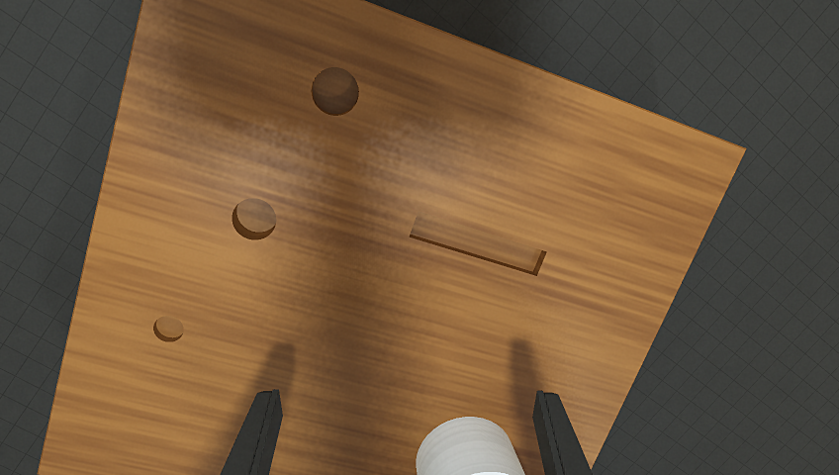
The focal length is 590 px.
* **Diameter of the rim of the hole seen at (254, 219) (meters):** 0.013
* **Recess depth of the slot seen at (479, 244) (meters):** 0.004
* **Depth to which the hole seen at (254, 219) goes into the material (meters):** 0.009
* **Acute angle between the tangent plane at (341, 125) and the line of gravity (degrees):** 90
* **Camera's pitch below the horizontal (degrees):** 72
